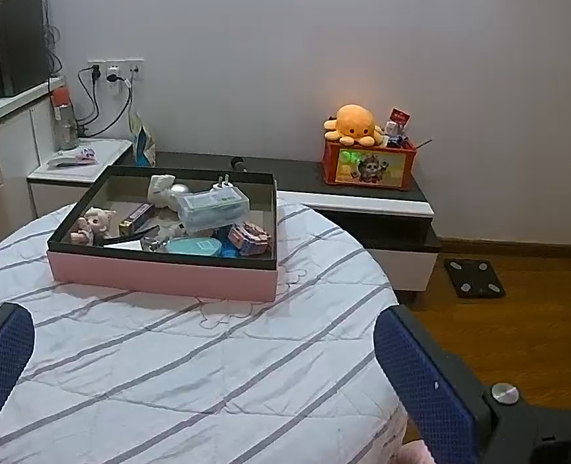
* **shallower of the spot at pixel (113, 80) and the spot at pixel (20, 48):** spot at pixel (20, 48)
* **farthest of the spot at pixel (521, 231) and the spot at pixel (508, 369):** spot at pixel (521, 231)
* **more distant of the spot at pixel (138, 353) / the spot at pixel (351, 300):** spot at pixel (351, 300)
* **the spot at pixel (234, 108) range from camera (m):** 1.53
